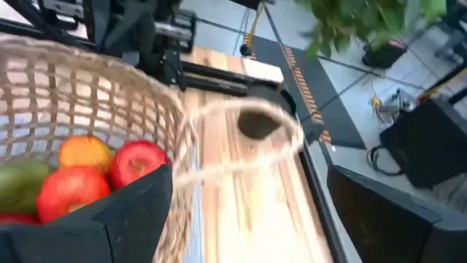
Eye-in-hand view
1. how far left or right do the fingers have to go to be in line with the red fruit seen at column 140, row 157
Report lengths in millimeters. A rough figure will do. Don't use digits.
one hundred twenty-eight millimetres to the left
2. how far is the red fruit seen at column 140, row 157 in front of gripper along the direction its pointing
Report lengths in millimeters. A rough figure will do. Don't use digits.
one hundred seventy-six millimetres
